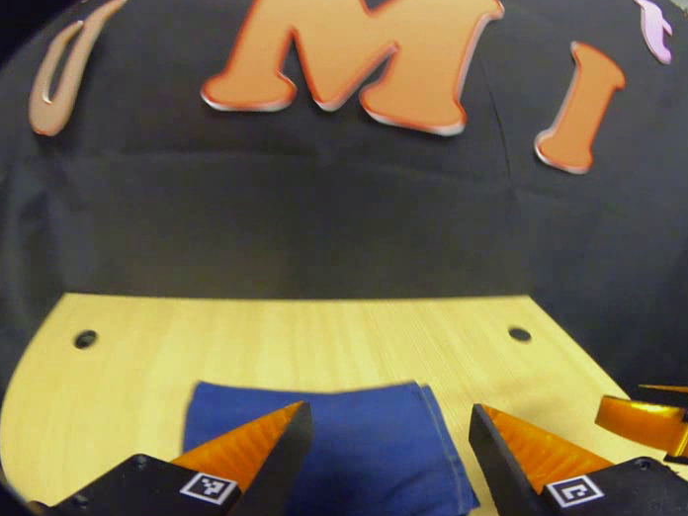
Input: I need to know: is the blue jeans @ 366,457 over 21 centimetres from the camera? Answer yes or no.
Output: Yes.
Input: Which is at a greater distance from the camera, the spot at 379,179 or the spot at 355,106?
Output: The spot at 379,179.
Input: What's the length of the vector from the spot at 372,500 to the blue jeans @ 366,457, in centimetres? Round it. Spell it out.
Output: Six centimetres.
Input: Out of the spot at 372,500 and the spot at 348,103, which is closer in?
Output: The spot at 372,500.
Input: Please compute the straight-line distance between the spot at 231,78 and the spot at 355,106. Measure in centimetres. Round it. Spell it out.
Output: Eighteen centimetres.
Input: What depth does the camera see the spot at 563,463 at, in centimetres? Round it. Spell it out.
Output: Seven centimetres.
